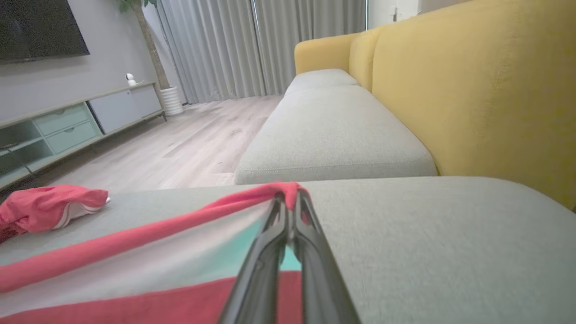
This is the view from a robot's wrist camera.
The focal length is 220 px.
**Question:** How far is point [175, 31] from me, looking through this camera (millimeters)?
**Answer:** approx. 3378 millimeters

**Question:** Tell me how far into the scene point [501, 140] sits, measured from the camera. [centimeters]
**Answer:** approx. 43.8 centimeters

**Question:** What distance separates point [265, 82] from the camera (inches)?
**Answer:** approx. 141.2 inches

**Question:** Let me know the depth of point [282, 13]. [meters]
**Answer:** approx. 3.087 meters

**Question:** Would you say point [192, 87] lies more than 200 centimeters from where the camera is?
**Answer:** yes

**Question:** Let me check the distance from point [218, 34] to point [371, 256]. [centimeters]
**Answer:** approx. 400.5 centimeters

